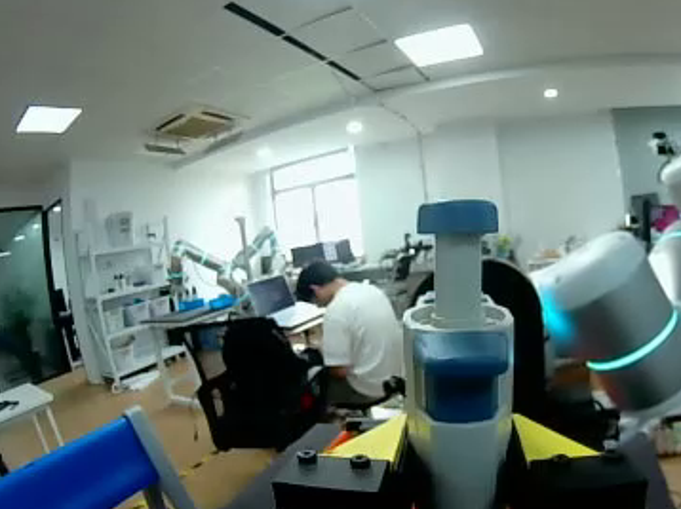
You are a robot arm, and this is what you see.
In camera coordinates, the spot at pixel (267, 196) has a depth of 621 cm.
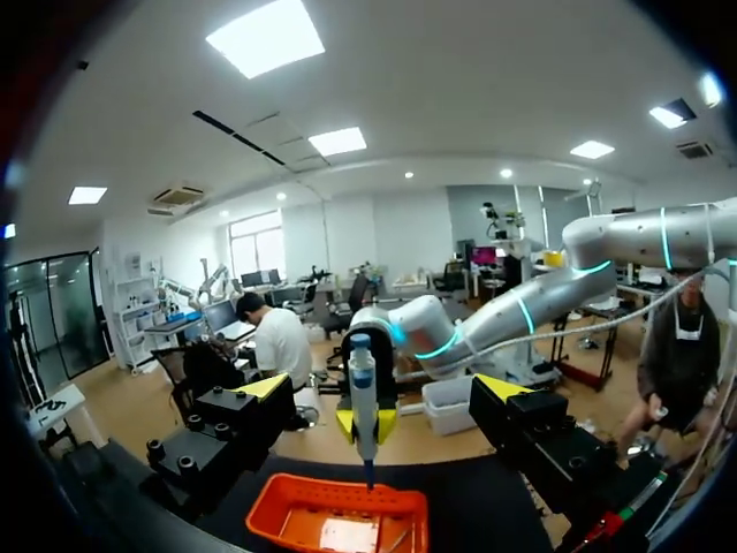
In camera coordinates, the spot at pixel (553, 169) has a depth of 322 cm.
